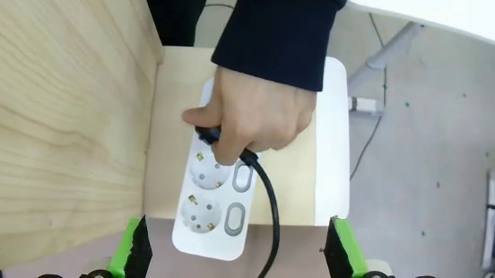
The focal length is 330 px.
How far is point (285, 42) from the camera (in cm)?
21.3
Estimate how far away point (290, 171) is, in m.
0.35
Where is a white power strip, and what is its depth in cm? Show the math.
Location: (216, 195)
Endpoints: (180, 191), (250, 205)
Size in pixels = sqrt((250 - 180)**2 + (205 - 191)**2) = 71 px
Physical size ~ 6.7 cm
Depth = focal length * physical size / size in pixels = 330 * 6.7 / 71 = 31.1 cm
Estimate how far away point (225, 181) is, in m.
0.30
